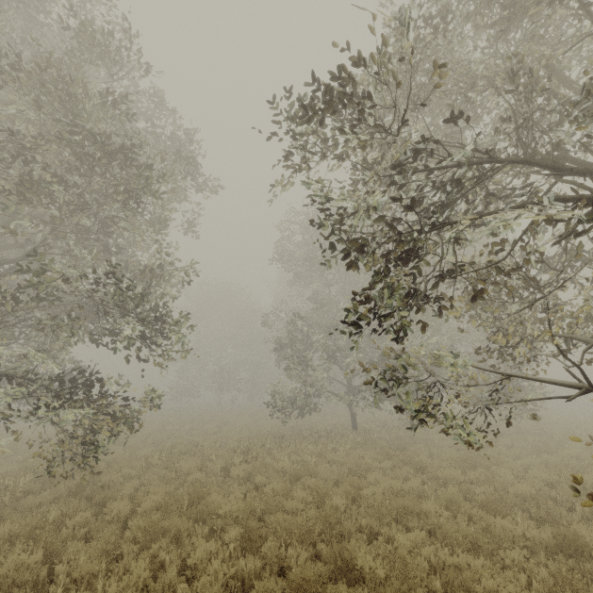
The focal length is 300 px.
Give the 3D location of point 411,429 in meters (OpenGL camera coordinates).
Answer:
(1.73, -2.01, -4.56)

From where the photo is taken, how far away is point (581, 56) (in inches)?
268

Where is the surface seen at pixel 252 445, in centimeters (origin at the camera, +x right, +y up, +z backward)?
(-183, -613, -1238)

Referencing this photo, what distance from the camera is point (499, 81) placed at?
4.63 meters

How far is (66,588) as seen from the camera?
4.90 metres

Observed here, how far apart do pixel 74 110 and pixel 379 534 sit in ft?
35.3

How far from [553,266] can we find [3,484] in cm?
1601

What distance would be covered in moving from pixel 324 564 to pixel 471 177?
7.05m

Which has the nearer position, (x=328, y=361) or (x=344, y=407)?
(x=328, y=361)

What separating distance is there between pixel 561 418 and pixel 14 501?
2937 cm

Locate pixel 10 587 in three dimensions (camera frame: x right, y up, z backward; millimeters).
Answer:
(-4418, -4502, -4626)

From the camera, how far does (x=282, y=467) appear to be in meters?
10.4

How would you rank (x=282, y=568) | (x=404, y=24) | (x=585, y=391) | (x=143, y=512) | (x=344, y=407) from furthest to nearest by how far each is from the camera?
(x=344, y=407) → (x=143, y=512) → (x=282, y=568) → (x=585, y=391) → (x=404, y=24)

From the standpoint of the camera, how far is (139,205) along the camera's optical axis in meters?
7.15

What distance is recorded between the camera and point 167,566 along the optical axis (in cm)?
515

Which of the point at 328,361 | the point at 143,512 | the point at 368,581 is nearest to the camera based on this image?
the point at 368,581

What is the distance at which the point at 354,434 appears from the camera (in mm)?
15566

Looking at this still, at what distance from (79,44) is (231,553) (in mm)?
11863

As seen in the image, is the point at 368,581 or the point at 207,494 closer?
the point at 368,581

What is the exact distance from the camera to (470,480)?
9.26 m

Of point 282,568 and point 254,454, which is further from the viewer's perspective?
point 254,454
